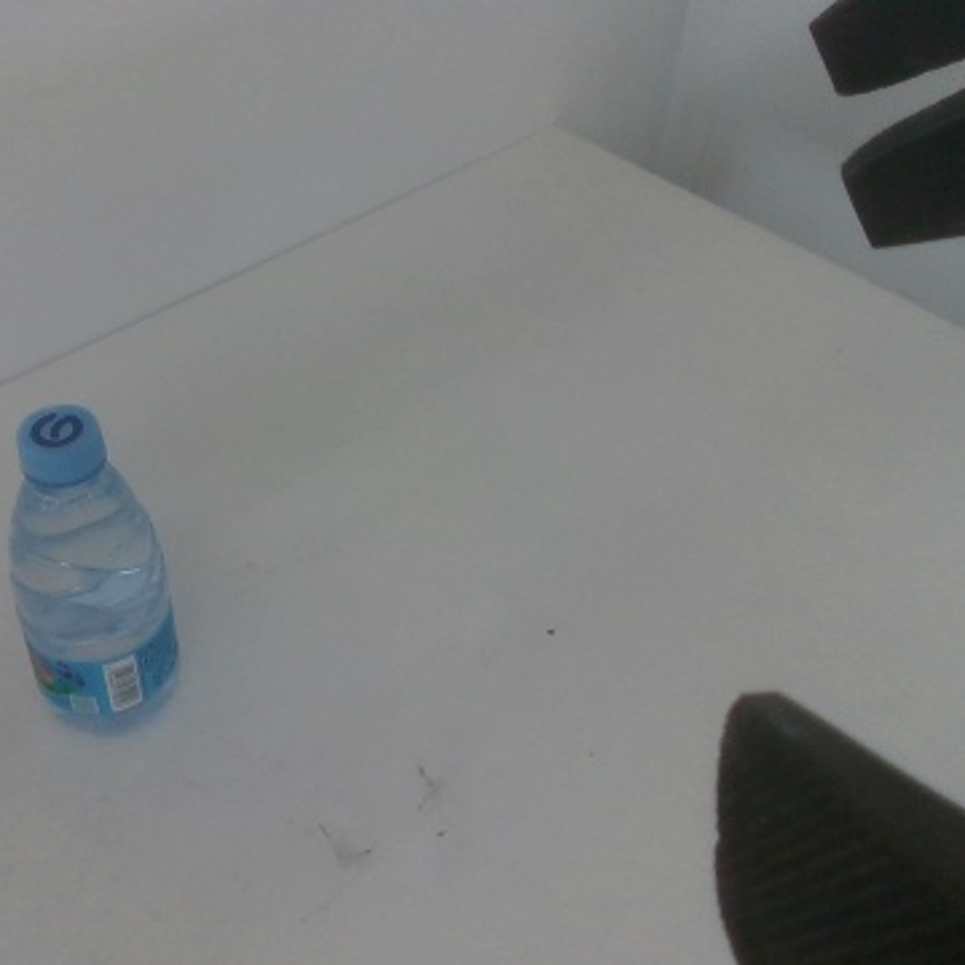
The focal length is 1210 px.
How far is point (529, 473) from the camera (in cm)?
63.3
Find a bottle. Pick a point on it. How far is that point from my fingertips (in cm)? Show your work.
Where the fingertips would meet: at (362, 779), depth ≈ 11.9 cm
Bottle: at (92, 572), depth ≈ 47.9 cm
Forward = object depth − fingertip depth = 47.9 − 11.9 = 36.0 cm
Right of the fingertips ≈ -9.5 cm
Down from the fingertips ≈ 0.5 cm
Straight-line distance = √(forward² + right² + down²) = √(36.0² + (-9.5)² + 0.5²) = 37.2 cm
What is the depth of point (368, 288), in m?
0.746
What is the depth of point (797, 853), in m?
0.102
